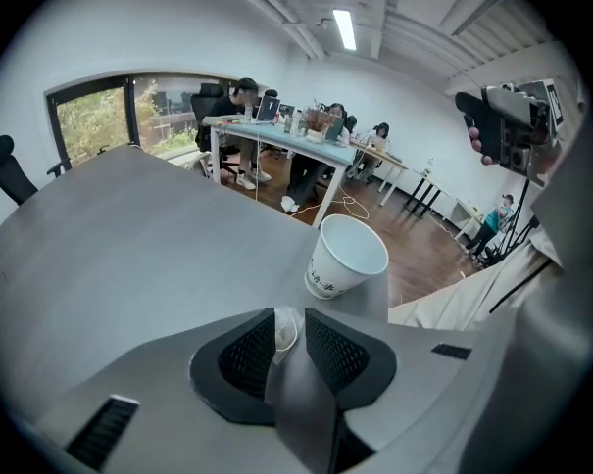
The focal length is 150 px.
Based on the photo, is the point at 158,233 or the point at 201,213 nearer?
the point at 158,233

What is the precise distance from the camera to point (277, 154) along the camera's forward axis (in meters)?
2.546

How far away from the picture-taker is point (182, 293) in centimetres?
12.7

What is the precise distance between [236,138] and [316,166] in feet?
2.663

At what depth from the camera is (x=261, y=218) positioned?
0.235m

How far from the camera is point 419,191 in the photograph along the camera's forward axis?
9.208ft

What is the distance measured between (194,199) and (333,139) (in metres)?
1.254

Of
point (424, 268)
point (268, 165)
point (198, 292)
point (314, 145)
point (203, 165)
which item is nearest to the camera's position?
point (198, 292)

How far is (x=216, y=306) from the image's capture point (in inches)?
5.15

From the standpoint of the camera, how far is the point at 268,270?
0.173 m

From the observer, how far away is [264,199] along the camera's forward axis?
1.473 meters

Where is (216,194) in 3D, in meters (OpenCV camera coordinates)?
(-0.154, -0.082, 0.256)

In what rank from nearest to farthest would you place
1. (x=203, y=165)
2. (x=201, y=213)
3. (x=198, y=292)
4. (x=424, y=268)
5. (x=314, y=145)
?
(x=198, y=292) < (x=201, y=213) < (x=314, y=145) < (x=203, y=165) < (x=424, y=268)

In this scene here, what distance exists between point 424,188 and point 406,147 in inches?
40.44

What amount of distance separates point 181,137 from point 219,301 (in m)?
2.456

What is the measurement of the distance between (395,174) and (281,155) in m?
2.506

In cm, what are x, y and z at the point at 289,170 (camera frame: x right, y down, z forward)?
(-10.0, -100.7, 212.7)

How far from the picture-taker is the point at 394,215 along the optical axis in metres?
2.067

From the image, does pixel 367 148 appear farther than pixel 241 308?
Yes

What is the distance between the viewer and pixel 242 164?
4.446 ft

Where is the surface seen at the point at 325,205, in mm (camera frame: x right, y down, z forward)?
(205, -221, 1004)

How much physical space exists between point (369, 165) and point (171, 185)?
3044 mm

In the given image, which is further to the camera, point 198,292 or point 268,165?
point 268,165
